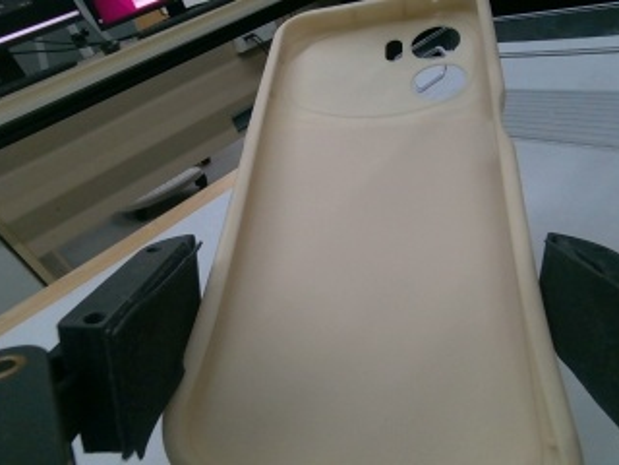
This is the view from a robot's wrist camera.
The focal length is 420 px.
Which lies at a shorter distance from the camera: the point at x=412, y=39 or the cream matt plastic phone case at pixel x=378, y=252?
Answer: The cream matt plastic phone case at pixel x=378, y=252
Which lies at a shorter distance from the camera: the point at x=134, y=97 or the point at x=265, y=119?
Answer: The point at x=265, y=119
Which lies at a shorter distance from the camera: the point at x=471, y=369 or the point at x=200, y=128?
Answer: The point at x=471, y=369
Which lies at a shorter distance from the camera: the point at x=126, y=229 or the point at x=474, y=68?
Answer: The point at x=474, y=68
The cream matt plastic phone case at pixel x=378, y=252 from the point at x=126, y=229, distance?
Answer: Around 211.6 centimeters
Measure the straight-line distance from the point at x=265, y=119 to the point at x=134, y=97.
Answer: Around 135.4 centimeters
